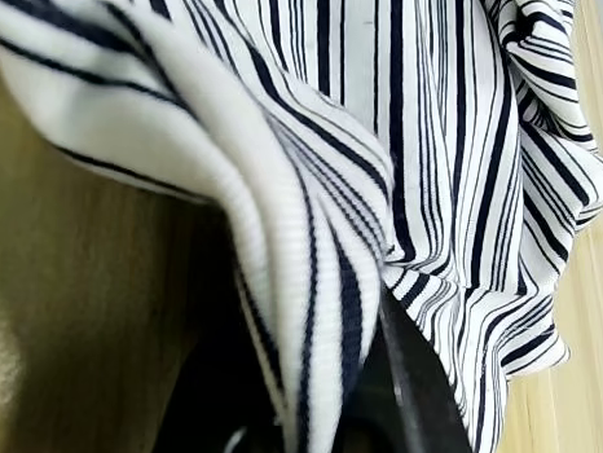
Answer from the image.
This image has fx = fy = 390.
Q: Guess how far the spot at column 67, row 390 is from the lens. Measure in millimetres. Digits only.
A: 72
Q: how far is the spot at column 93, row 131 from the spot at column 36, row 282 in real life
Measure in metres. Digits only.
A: 0.03
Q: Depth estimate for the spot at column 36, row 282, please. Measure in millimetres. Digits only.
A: 72
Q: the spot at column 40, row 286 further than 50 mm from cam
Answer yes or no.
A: yes
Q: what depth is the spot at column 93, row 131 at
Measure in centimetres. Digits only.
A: 6
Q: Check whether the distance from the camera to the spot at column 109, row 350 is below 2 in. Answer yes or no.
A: no
